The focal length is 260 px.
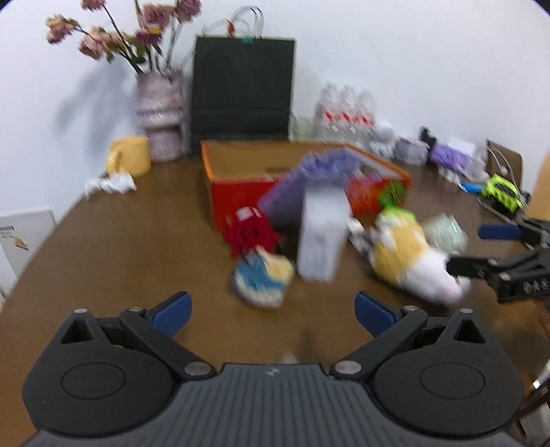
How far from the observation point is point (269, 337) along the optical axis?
20.0 centimetres

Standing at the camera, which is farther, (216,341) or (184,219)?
(184,219)

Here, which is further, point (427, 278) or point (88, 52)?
point (88, 52)

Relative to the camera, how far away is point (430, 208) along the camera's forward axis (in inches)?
17.99

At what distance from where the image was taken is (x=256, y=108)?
0.584 meters

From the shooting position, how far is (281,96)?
22.71 inches

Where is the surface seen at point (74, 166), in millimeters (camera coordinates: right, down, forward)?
(-644, -205, 625)

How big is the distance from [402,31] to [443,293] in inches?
35.26

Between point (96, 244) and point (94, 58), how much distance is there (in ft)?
1.328

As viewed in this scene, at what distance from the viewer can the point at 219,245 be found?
0.307m

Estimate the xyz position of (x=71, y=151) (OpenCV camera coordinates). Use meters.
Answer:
(-0.640, -0.250, 0.598)

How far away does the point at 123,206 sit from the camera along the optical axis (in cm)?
38.5

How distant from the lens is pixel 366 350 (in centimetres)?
6.7

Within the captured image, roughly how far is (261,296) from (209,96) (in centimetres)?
52.3

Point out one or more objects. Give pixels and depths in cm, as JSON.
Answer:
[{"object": "cardboard box", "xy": [241, 196], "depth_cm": 31.0}, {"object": "white box", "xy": [321, 234], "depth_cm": 22.8}, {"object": "red toy", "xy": [249, 234], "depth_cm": 27.6}, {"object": "blue-and-yellow packet", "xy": [263, 280], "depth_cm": 23.0}, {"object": "plush hamster", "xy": [413, 261], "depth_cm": 22.7}]

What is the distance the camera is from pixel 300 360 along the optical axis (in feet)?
0.596

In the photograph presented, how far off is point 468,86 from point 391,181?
0.934 meters

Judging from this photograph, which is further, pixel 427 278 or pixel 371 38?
pixel 371 38
